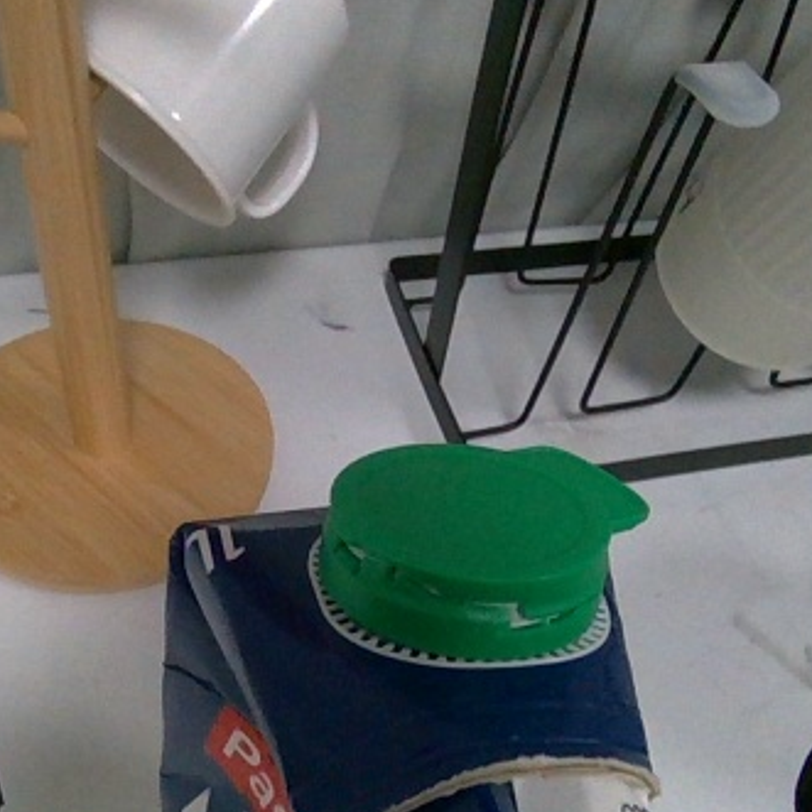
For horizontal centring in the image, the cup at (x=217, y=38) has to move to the right.
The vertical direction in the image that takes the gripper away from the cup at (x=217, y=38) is down.
